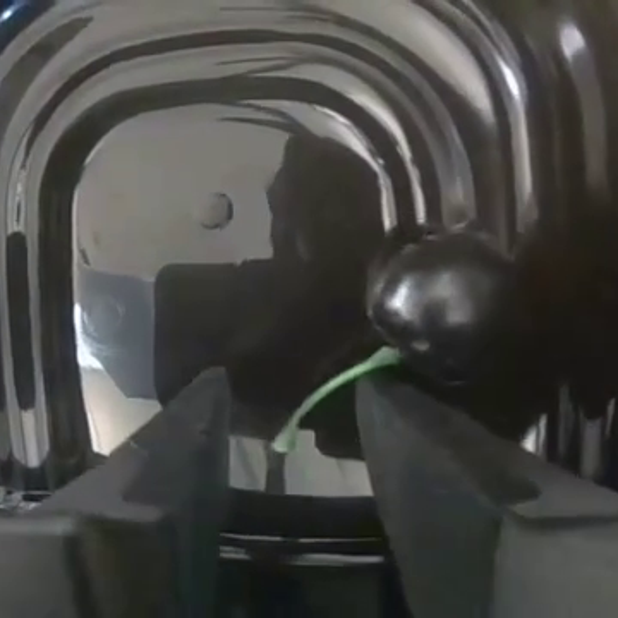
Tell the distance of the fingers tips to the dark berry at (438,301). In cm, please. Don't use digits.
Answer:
three centimetres
